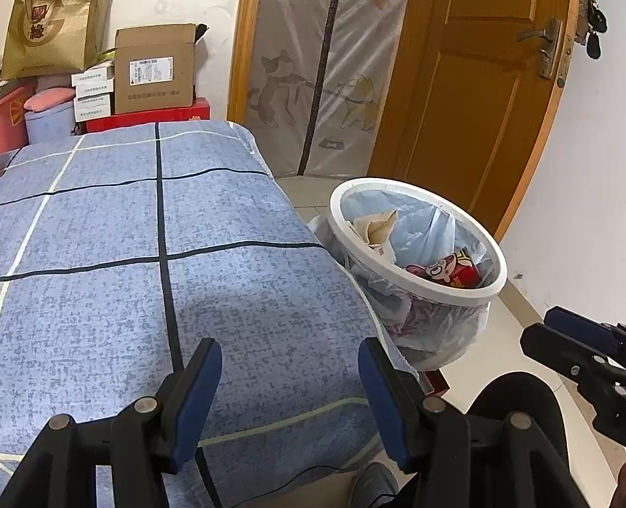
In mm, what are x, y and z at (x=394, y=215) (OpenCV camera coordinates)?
(96, -45, 353)

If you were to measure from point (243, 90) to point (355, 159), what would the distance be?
2.809ft

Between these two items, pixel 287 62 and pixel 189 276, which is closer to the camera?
pixel 189 276

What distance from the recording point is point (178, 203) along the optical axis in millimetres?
317

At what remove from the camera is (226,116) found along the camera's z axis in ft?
3.419

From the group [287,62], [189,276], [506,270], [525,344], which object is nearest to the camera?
[525,344]

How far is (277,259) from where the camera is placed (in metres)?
0.266

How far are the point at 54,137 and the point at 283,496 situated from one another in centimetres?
112.6

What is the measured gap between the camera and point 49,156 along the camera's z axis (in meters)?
0.377

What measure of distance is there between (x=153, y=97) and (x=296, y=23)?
0.786 metres

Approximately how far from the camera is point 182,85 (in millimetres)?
776

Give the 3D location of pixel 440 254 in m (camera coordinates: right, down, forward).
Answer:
(0.202, 0.000, 0.463)

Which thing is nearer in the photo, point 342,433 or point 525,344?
point 525,344

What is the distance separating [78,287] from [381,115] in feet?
5.480

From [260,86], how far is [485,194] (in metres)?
1.052

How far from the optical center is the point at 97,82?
62.6 cm

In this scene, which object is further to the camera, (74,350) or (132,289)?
(132,289)

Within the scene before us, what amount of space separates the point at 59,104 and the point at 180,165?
2.270 ft

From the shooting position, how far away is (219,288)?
0.226 meters

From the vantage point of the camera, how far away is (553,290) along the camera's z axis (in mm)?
929

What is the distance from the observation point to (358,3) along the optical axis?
1.113m

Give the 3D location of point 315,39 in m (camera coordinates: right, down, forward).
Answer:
(0.029, -0.996, 1.187)

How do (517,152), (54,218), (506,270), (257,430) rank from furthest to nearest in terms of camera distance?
(517,152) > (506,270) > (54,218) > (257,430)
